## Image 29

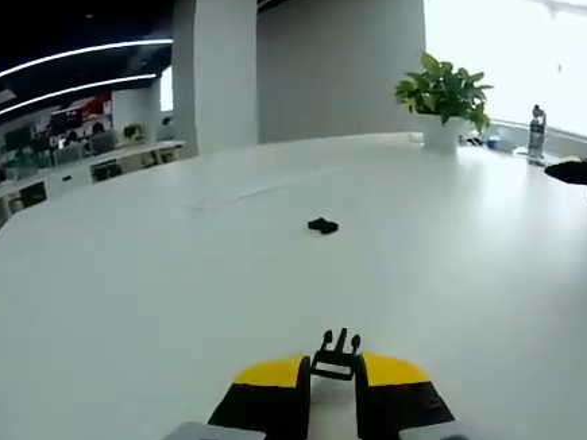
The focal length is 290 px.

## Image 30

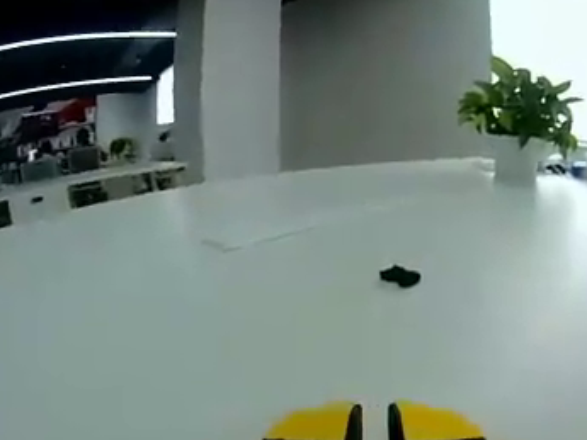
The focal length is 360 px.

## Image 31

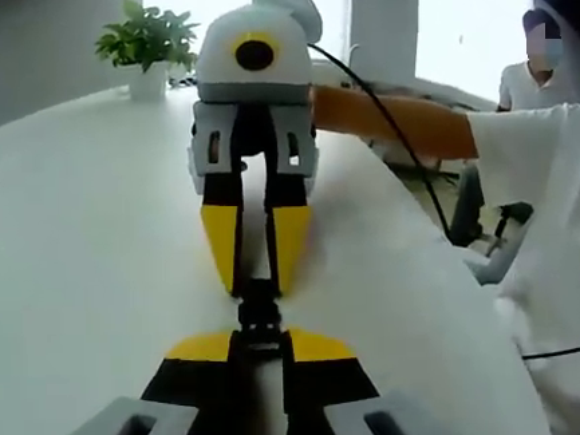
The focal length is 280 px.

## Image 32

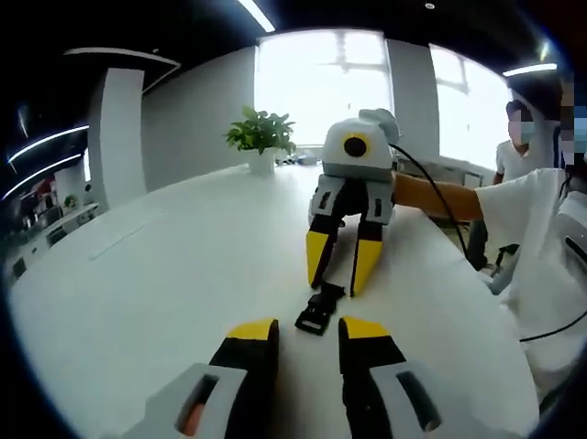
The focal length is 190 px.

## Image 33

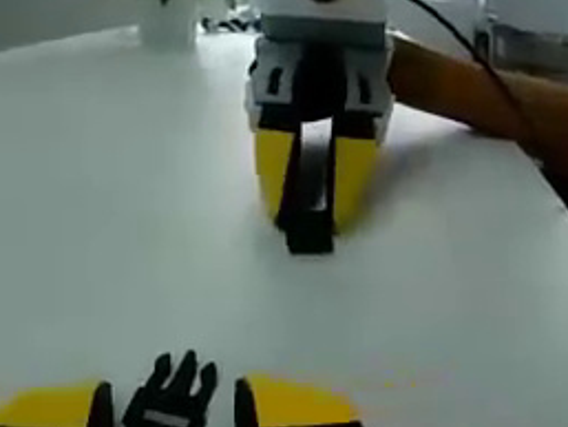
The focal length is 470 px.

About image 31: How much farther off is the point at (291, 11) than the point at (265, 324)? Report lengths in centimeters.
2.4
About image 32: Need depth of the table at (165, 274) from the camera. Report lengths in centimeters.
17.3
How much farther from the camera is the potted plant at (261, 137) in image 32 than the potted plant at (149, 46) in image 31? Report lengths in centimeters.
16.4
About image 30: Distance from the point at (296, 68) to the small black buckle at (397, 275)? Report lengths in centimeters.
346.5
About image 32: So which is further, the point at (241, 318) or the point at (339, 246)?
point at (339, 246)
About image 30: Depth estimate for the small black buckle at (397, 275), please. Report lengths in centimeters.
26.8
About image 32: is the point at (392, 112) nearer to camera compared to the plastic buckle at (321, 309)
no
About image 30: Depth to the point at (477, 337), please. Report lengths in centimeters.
18.0
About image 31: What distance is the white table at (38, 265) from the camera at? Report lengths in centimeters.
13.3
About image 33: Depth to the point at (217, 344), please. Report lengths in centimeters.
15.2
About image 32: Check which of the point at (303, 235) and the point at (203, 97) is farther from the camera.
point at (203, 97)
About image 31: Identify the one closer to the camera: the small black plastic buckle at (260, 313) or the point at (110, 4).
small black plastic buckle at (260, 313)
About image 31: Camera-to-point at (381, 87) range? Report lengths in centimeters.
210.4
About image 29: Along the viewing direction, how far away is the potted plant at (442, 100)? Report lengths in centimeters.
82.3
